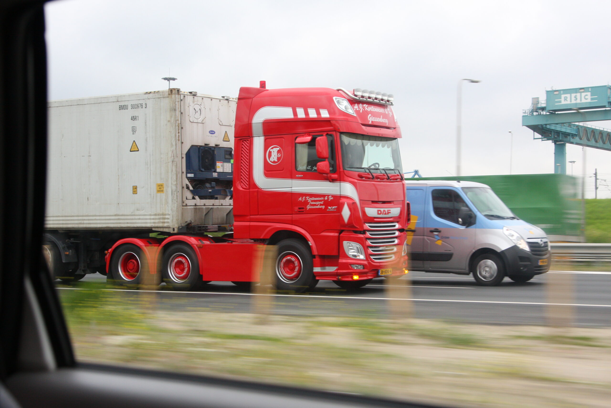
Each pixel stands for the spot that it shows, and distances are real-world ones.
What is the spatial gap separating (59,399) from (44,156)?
3.50ft

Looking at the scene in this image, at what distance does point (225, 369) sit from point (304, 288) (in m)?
7.53

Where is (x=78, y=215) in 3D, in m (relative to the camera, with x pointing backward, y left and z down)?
(-12.67, 4.71, 0.24)

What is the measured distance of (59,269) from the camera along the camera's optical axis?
12.6 meters

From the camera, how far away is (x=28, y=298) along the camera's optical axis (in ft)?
8.97

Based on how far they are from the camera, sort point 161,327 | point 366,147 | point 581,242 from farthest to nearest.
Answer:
point 581,242 > point 366,147 > point 161,327

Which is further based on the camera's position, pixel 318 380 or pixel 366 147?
pixel 366 147

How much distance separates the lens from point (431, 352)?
484 centimetres

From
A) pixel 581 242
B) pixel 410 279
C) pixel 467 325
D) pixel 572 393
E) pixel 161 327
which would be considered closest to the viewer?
pixel 572 393

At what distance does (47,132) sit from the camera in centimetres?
278

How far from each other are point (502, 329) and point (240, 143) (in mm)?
6393

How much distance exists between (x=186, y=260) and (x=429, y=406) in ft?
33.1

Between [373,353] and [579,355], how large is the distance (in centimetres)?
175

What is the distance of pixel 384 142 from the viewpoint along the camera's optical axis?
11.6m

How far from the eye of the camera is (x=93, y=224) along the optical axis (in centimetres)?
1259

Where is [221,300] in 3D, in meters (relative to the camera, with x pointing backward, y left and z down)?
(-10.31, 1.43, 1.62)

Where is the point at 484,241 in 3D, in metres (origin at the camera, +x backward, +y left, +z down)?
(-12.33, -3.61, 0.76)

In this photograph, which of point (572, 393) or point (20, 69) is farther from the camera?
point (572, 393)

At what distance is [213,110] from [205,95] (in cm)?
35

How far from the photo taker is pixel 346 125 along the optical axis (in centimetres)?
1076

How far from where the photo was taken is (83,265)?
518 inches

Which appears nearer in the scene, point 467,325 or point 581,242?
point 467,325

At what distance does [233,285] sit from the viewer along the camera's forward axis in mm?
13922
